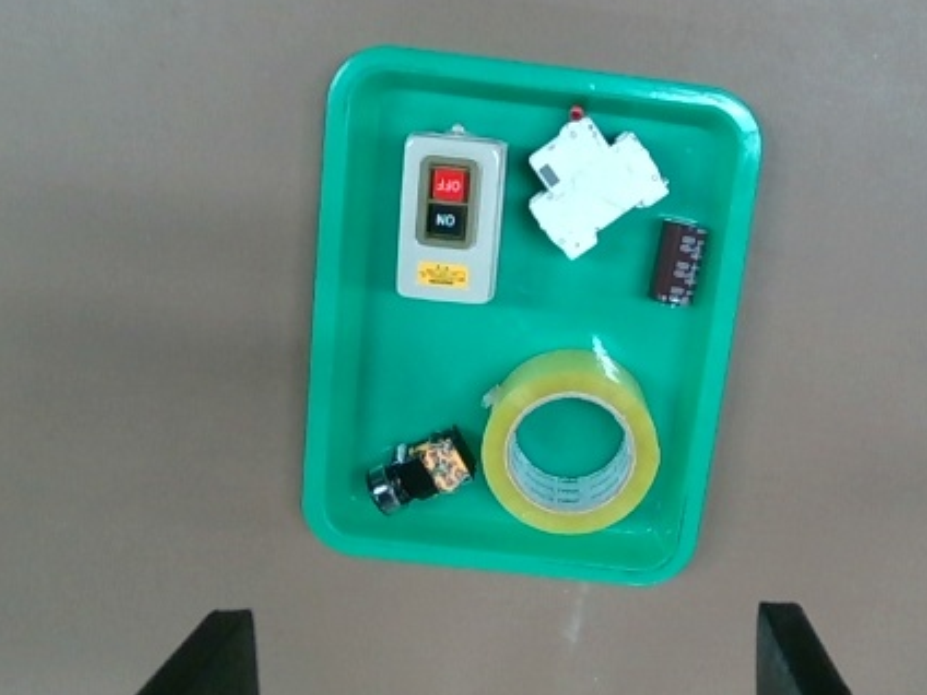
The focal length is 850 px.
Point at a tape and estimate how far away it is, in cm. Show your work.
Position in the image: (541, 499)
Edges: (532, 358), (599, 527)
Span in pixels = √((599 - 532)² + (527 - 358)²) = 182 px
Actual span ≈ 11.6 cm
Depth = focal length · actual span / span in pixels = 850 · 11.6 / 182 = 54.2 cm
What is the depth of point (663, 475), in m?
0.585
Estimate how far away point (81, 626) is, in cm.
61.3
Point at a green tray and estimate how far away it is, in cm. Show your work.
Position in the image: (405, 368)
Edges: (490, 569), (551, 67)
Span in pixels = √((551 - 490)² + (569 - 67)²) = 506 px
Actual span ≈ 33.1 cm
Depth = focal length · actual span / span in pixels = 850 · 33.1 / 506 = 55.6 cm
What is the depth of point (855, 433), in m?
0.585
